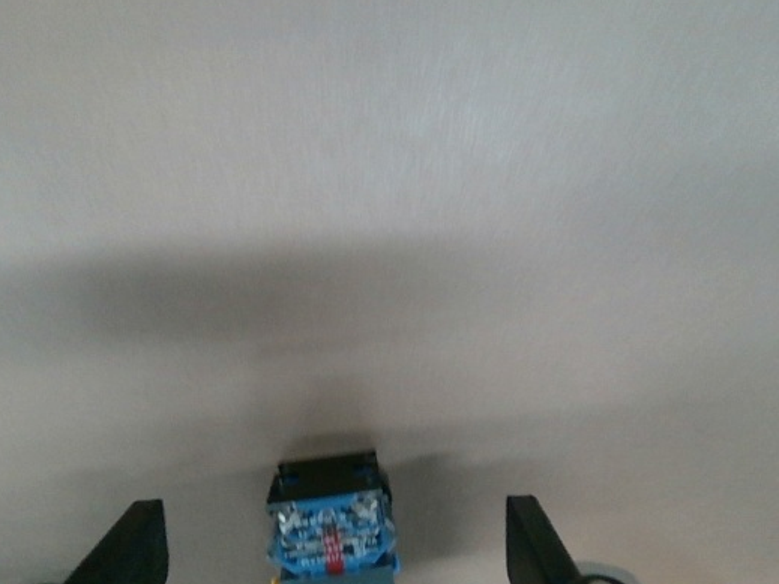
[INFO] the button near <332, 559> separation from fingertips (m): 0.014
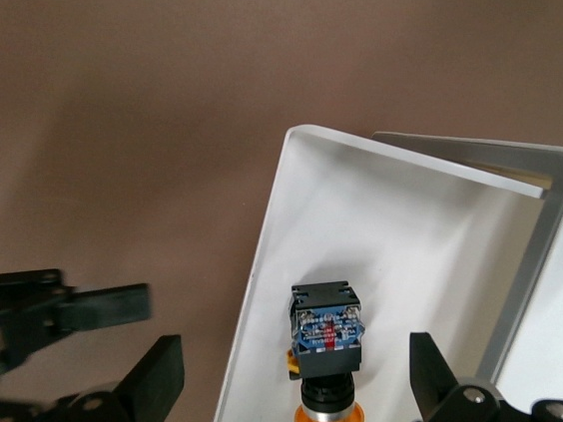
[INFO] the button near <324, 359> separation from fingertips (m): 0.050
